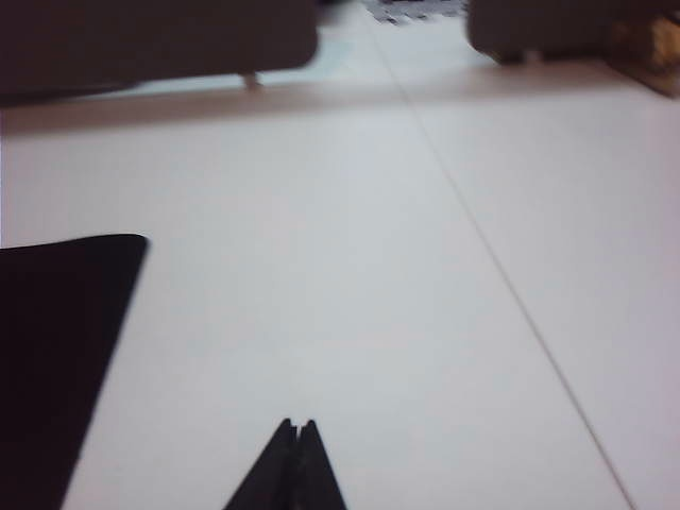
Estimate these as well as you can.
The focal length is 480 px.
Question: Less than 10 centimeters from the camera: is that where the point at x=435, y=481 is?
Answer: No

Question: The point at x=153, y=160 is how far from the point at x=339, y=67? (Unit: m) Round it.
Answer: 0.35 meters

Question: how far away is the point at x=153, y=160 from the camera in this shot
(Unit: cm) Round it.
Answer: 52 centimeters

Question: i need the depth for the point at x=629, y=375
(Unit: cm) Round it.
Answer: 28 centimeters

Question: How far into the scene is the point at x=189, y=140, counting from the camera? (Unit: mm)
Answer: 556 millimeters

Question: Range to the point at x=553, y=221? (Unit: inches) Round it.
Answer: 16 inches

